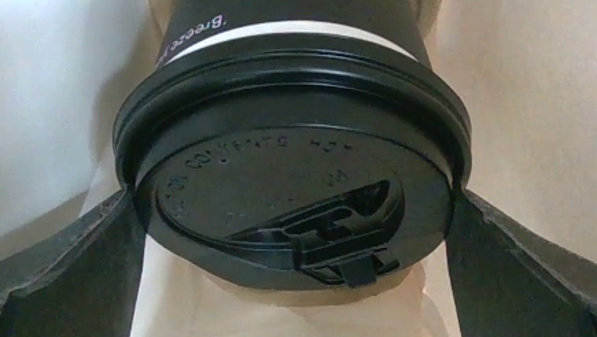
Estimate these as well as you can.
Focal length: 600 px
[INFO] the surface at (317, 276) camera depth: 0.160 m
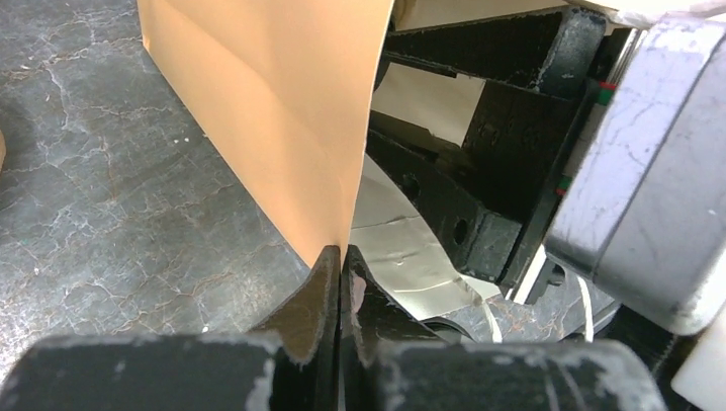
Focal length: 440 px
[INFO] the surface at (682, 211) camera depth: 0.060 m
